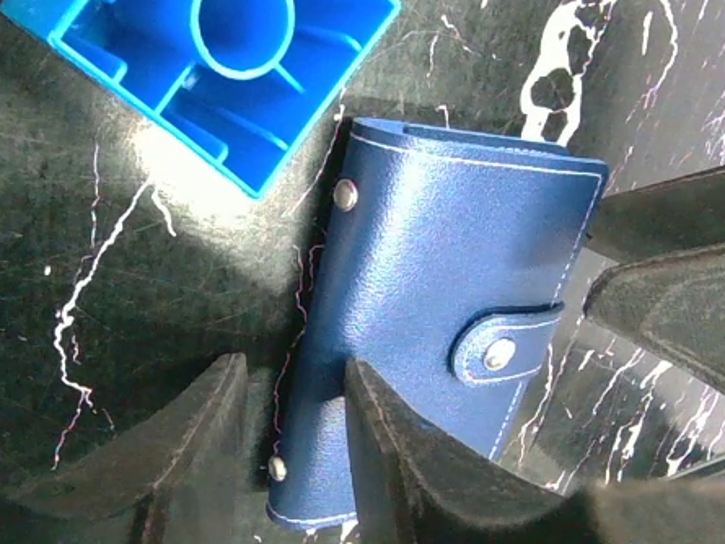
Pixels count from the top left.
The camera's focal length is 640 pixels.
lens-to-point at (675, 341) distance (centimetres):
14.7
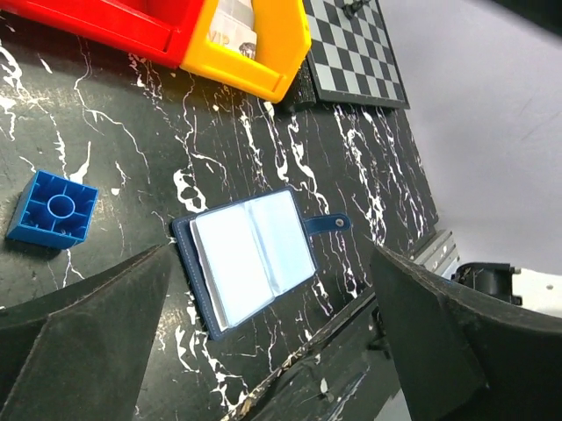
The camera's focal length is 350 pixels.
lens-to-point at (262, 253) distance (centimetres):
33.0
